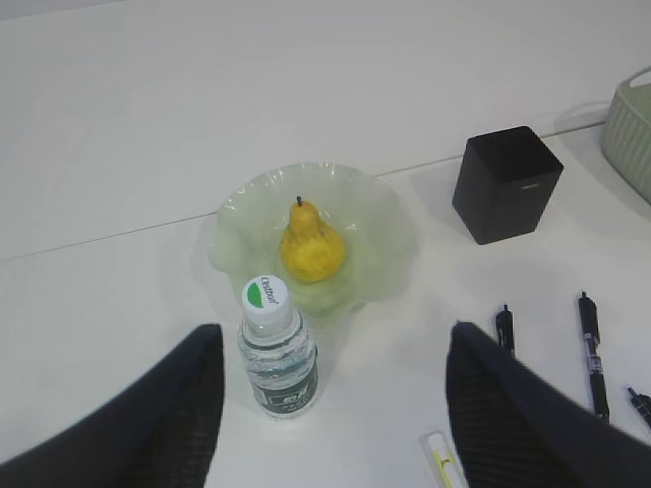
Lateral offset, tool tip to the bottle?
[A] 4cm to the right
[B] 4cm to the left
[B] 4cm to the left
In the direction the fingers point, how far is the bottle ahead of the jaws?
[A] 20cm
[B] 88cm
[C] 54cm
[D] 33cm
[A] 20cm
